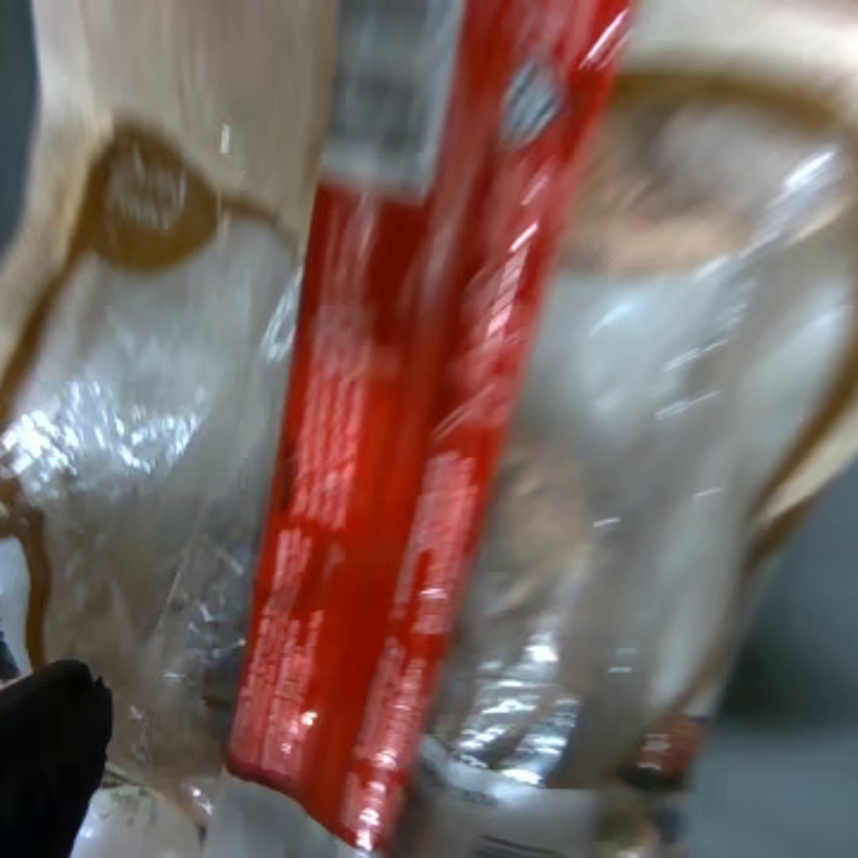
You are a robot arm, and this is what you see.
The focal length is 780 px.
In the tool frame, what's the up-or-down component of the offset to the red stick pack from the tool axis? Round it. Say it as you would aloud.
three inches up
